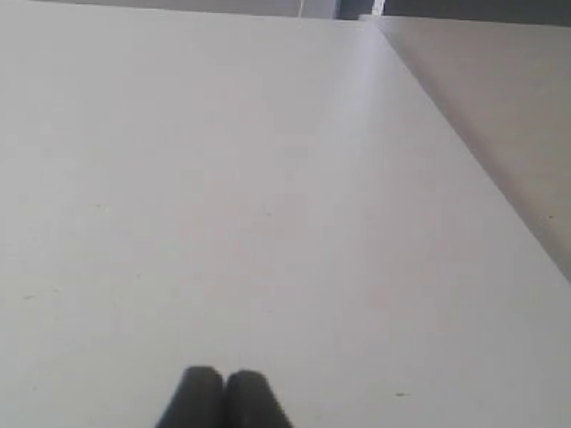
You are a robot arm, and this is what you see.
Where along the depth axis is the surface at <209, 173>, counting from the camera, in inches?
18.2 inches or so.

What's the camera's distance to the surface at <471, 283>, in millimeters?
I'd say 402 millimeters.

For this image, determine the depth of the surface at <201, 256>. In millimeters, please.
Around 392 millimeters.

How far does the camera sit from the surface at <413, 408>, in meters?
About 0.324 meters from the camera.

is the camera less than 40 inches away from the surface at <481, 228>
Yes

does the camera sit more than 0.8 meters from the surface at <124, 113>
No

